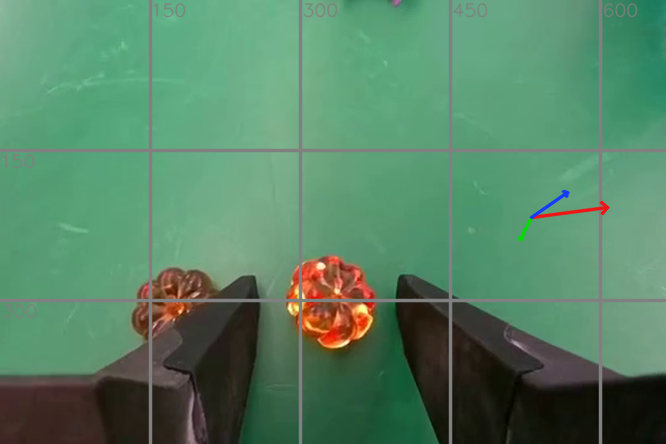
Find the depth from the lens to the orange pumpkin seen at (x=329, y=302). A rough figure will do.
4 inches
